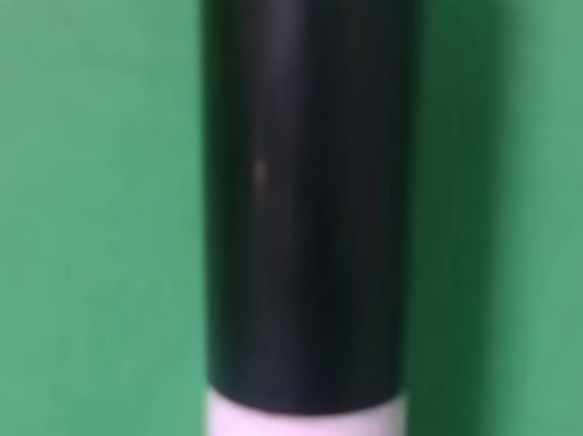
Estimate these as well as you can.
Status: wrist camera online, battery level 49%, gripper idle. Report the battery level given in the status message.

The battery level is 49%.

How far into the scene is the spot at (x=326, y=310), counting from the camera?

9.8 centimeters.

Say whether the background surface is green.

Yes, it is green.

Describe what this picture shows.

A blurry close-up shows a smooth black cylindrical object with a white or pale pink section at its lower end, against a plain green surface.

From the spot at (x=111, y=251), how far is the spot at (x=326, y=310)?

2.7 centimeters.

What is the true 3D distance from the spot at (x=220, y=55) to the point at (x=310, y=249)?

1.5 centimeters.

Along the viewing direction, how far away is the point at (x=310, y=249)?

9.7 centimeters.

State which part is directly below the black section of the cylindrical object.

A white or pale pink section is directly below the black section.

